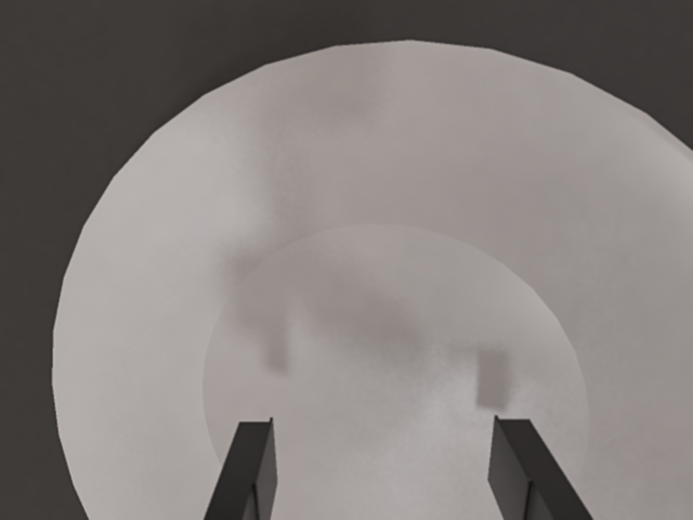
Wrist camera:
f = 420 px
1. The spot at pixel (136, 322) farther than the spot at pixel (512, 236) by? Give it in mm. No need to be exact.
26 mm
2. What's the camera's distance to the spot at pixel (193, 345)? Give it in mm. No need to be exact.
166 mm
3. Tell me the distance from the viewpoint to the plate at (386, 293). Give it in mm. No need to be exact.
149 mm
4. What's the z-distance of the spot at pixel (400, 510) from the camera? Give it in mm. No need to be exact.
162 mm
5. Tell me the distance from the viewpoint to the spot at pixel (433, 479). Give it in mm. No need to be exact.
157 mm
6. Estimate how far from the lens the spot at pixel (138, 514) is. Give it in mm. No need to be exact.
172 mm
